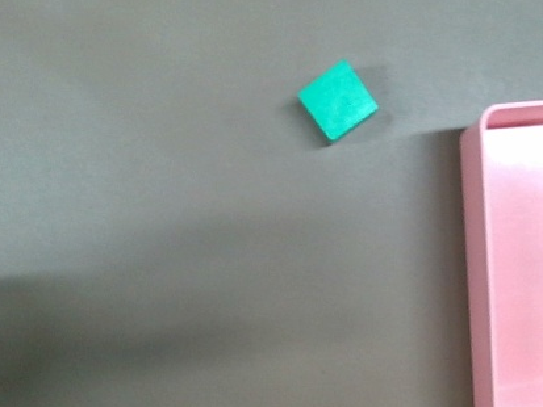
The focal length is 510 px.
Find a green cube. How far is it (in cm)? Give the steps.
Pixel: (337, 100)
Endpoints: (320, 76), (356, 125)
Span in the image = √((356 − 320)² + (125 − 76)²) = 61 px
True span ≈ 5.0 cm
Depth = focal length × true span / span in the image = 510 × 5.0 / 61 = 41.8 cm
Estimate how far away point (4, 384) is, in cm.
50.5
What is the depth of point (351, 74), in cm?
41.4
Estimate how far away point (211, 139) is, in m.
0.468
